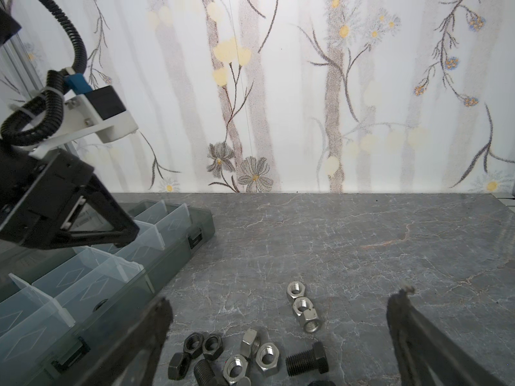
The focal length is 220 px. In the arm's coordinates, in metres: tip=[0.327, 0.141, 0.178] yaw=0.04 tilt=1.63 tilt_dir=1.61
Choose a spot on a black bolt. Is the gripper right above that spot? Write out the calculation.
Black bolt: pixel (310, 359)
Spot straight below the gripper: below the image
Offset right in the image: about 0.014 m
Offset up in the image: about 0.071 m
Image right, in the arm's axes = (cos(yaw), sin(yaw)) = (cos(0.04), sin(0.04)) = (0.999, 0.040)
Image up, in the arm's axes = (-sin(yaw), cos(yaw)) = (-0.040, 0.999)
Move = offset right * image right + offset up * image up = 0.014 * (0.999, 0.040) + 0.071 * (-0.040, 0.999) = (0.011, 0.071) m
Goal = tip + move = (0.327, 0.141) + (0.011, 0.071) = (0.338, 0.212) m
Distance to move = sqrt(0.011^2 + 0.071^2) = 0.072 m
Lined up (within 0.02 m)? 0.072 >= 0.02, so no
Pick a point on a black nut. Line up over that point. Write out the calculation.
Black nut: pixel (213, 343)
Spot straight below the gripper: below the image
Offset right in the image: about -0.098 m
Offset up in the image: about 0.101 m
Image right, in the arm's axes = (cos(yaw), sin(yaw)) = (cos(0.04), sin(0.04)) = (0.999, 0.040)
Image up, in the arm's axes = (-sin(yaw), cos(yaw)) = (-0.040, 0.999)
Move = offset right * image right + offset up * image up = -0.098 * (0.999, 0.040) + 0.101 * (-0.040, 0.999) = (-0.102, 0.097) m
Goal = tip + move = (0.327, 0.141) + (-0.102, 0.097) = (0.225, 0.238) m
Distance to move = sqrt((-0.102)^2 + 0.097^2) = 0.141 m
Lined up to begin with (within 0.02 m)? 0.141 >= 0.02, so no
